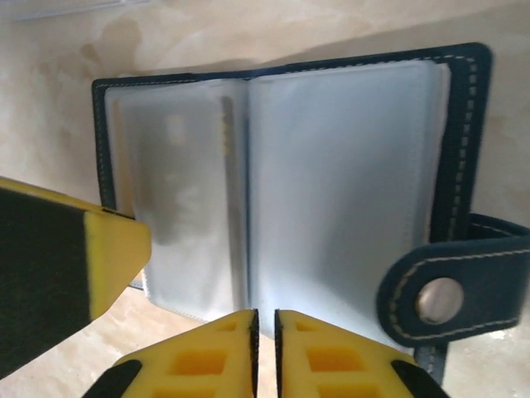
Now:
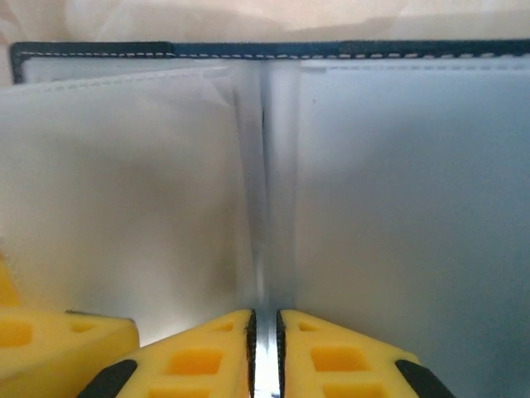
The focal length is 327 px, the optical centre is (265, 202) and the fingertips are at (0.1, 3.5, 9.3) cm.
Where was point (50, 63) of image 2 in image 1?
[119, 92]
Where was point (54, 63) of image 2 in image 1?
[122, 92]
